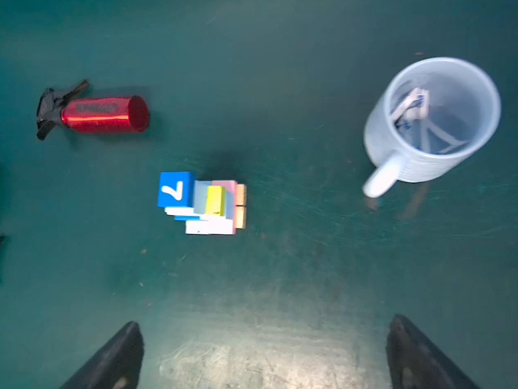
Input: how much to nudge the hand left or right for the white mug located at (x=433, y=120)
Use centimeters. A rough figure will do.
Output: right: 20 cm
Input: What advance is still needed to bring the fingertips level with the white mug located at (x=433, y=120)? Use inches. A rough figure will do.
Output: about 10 in
